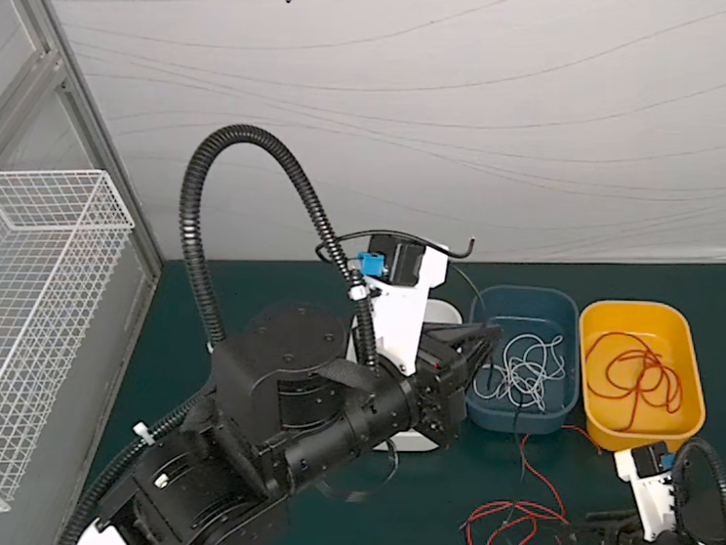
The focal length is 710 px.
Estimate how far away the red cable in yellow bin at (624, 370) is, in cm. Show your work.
Endpoints: (599, 335), (650, 406)
Actual span ≈ 13.8 cm
Apparent span = √((650 - 599)² + (406 - 335)²) = 87 px
Distance from the camera = focal length · actual span / apparent span = 710 · 13.8 / 87 = 112.6 cm
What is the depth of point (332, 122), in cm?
105.1
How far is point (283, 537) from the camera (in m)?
0.418
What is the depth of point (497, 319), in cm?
111.9
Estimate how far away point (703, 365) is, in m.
1.017
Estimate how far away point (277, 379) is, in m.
0.388
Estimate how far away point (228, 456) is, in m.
0.450
